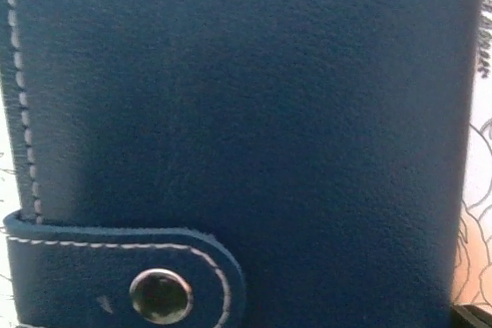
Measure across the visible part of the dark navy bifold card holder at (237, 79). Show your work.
True size ≈ 7.2 cm
Opposite edges: (17, 178), (461, 178)
Size in pixels = 461 − 17 = 444 px
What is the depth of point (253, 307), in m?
0.069
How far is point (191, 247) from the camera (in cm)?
6.5
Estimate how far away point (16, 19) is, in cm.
6.2
